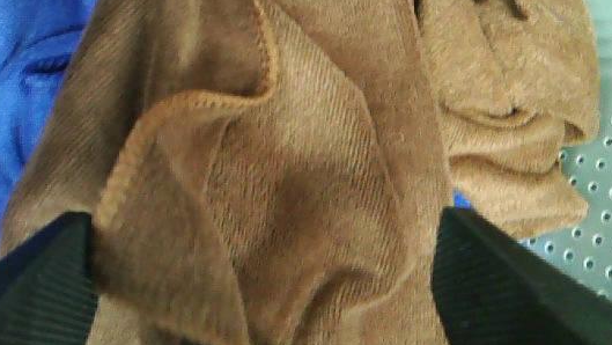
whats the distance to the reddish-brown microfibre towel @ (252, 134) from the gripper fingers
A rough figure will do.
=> roughly 6 centimetres
